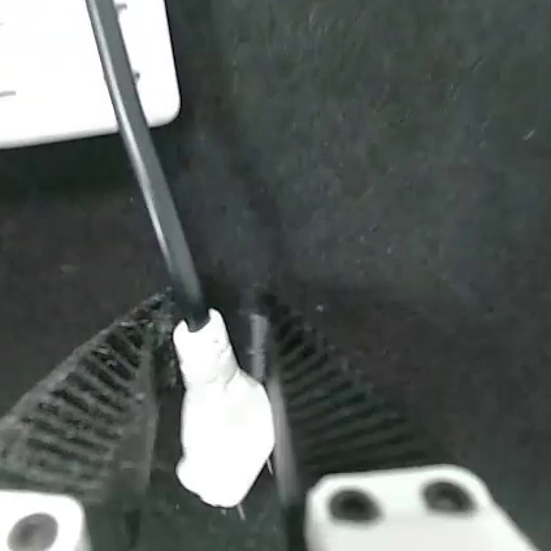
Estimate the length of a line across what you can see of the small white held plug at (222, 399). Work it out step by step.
Real span ≈ 4.0 cm
Endpoints: (220, 314), (226, 507)
Span in the image = sqrt((226 - 220)^2 + (507 - 314)^2) = 193 px
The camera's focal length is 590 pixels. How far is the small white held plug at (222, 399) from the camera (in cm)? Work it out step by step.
Distance from the camera = focal length * real span / span in the image = 590 * 4.0 / 193 = 12.2 cm
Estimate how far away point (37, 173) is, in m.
0.124
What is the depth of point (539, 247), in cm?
12.5
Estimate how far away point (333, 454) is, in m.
0.085
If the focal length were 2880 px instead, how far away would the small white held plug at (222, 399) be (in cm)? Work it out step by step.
Distance from the camera = focal length * real span / span in the image = 2880 * 4.0 / 193 = 59.7 cm
